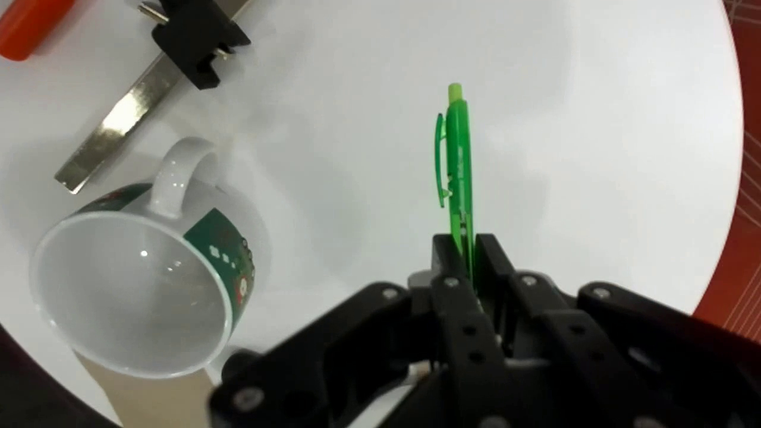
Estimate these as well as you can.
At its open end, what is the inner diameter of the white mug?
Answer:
4.2 inches
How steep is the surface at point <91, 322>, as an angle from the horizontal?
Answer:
75°
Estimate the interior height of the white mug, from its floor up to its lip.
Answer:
3.0 inches
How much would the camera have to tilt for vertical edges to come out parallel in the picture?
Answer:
65°
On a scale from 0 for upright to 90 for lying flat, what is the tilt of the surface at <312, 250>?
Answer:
90°
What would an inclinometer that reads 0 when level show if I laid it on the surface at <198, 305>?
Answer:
68°
